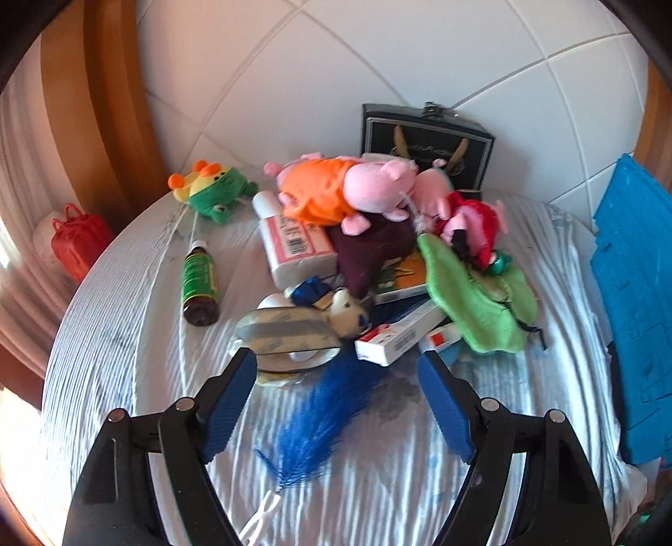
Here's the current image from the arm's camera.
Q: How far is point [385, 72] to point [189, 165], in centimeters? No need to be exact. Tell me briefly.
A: That's roughly 63 centimetres.
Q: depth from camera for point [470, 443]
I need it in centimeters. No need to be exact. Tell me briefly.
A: Its depth is about 6 centimetres.
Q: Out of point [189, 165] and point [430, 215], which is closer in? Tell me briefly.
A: The nearer one is point [430, 215].
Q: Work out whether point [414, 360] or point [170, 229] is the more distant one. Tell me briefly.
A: I'd go with point [170, 229].
